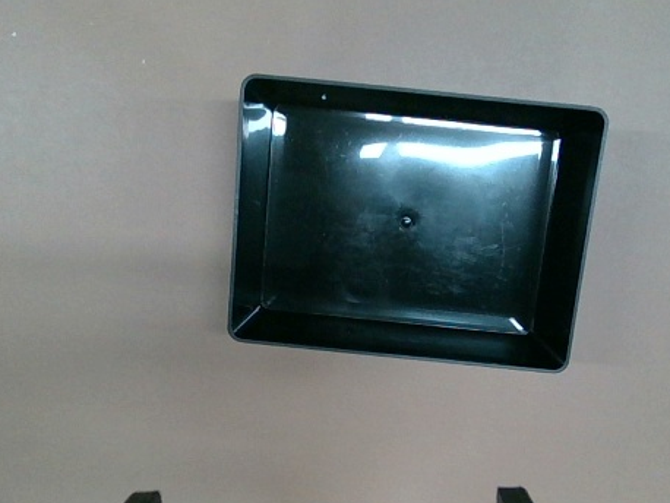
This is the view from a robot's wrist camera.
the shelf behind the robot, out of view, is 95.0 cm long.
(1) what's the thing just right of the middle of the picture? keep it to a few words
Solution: a black plastic tray
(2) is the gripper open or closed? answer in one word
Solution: open
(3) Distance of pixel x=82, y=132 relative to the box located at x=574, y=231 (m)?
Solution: About 0.519 meters apart.
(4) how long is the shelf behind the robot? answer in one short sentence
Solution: the shelf is 95.0 cm long.
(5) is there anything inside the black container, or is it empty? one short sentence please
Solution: it's empty.
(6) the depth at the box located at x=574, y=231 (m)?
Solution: It's roughly 0.538 meters from the lens.
